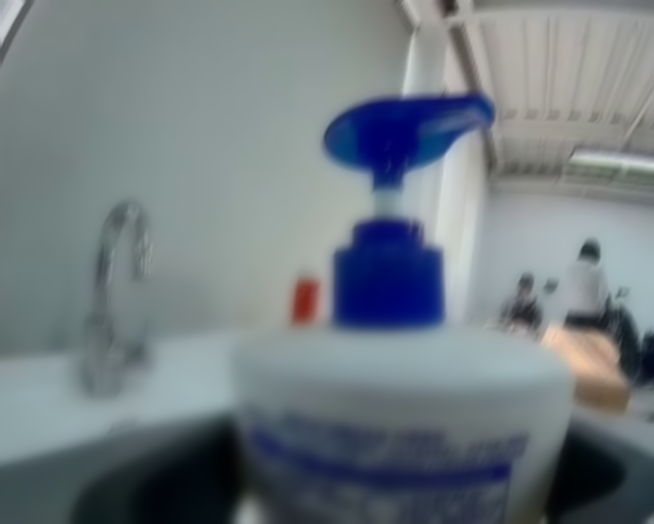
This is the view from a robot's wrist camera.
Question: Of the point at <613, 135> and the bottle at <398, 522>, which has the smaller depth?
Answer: The bottle at <398, 522>

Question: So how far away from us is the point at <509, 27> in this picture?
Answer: 1.51 m

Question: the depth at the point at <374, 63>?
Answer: 1.19 m

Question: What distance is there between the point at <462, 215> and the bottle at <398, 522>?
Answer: 2.52 m

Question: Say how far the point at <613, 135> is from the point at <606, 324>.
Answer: 2.07 m

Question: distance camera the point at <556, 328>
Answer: 1.78 m

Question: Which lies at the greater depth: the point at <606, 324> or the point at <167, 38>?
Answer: The point at <606, 324>

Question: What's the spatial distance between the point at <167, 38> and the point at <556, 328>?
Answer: 2.72 m

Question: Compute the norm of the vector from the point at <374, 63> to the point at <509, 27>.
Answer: 1.43 m

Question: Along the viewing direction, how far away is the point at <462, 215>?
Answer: 2.25 m

